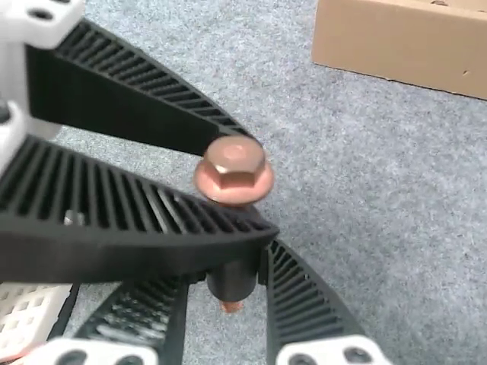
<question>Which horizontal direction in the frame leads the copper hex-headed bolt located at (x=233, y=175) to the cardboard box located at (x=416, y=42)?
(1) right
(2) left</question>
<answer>(1)</answer>
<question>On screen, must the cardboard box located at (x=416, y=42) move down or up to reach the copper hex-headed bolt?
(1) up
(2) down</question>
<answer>(2)</answer>
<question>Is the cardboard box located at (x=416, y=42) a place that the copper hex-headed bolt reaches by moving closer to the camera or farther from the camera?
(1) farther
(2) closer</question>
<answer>(1)</answer>
